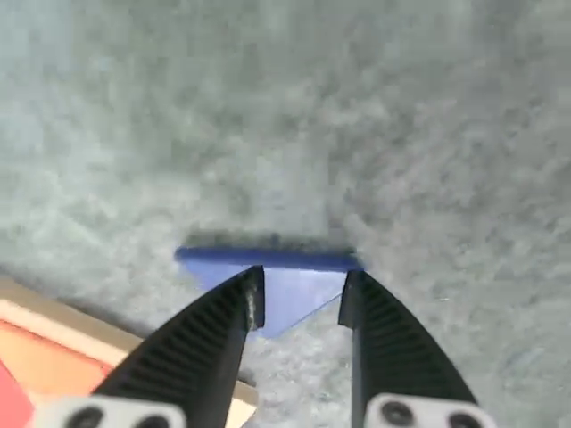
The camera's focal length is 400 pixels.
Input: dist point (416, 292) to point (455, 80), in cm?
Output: 7.4 cm
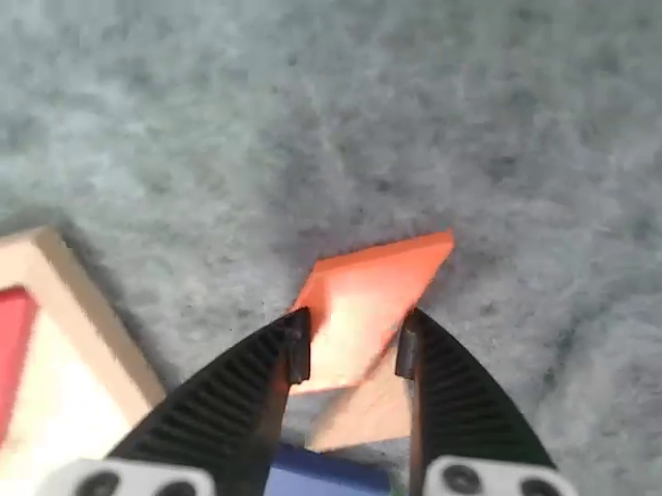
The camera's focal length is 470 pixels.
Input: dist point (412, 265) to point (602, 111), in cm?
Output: 5.2 cm
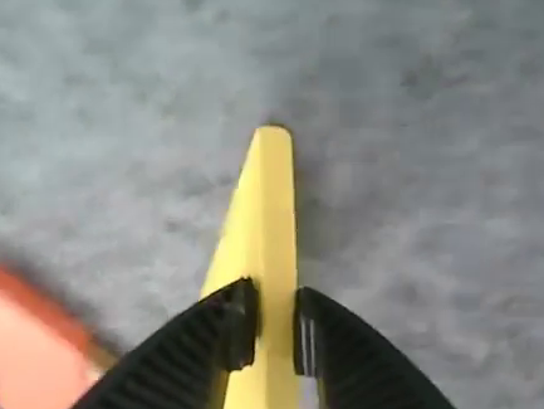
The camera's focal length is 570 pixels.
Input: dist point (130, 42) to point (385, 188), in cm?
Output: 6.2 cm
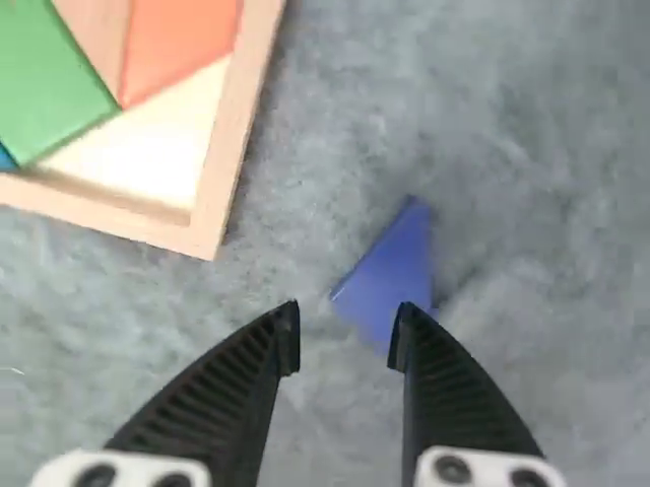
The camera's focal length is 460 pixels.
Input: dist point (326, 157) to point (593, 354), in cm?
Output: 12.3 cm
